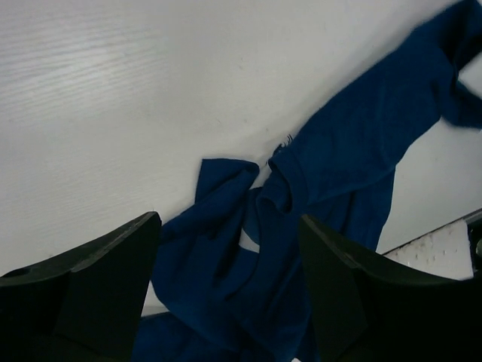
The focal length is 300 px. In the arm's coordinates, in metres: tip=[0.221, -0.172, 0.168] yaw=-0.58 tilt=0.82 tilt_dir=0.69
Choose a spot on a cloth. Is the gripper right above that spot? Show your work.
Cloth: pixel (236, 301)
Where the gripper would land: (187, 186)
Offset right in the picture ≈ 0.044 m
Offset up in the picture ≈ -0.115 m
Picture right, in the arm's axes = (cos(yaw), sin(yaw)) = (cos(-0.58), sin(-0.58)) = (0.836, -0.548)
Picture up, in the arm's axes = (-sin(yaw), cos(yaw)) = (0.548, 0.836)
Move = offset right * picture right + offset up * picture up = 0.044 * (0.836, -0.548) + (-0.115) * (0.548, 0.836) = (-0.026, -0.120) m
New position = tip + move = (0.221, -0.172) + (-0.026, -0.120) = (0.195, -0.292) m
Distance to move = sqrt((-0.026)^2 + (-0.120)^2) = 0.123 m
Lined up (within 0.02 m)? 0.123 >= 0.02, so no
